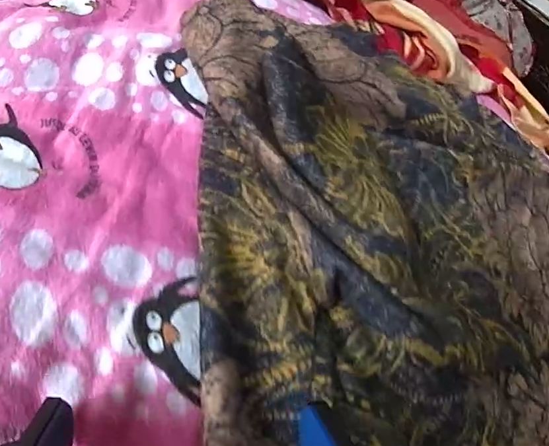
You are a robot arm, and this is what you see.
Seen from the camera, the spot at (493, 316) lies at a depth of 207 millimetres.
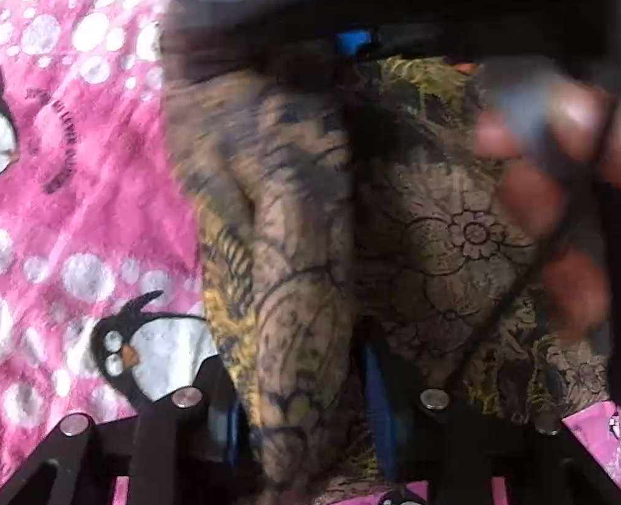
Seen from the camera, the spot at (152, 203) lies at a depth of 139 millimetres.
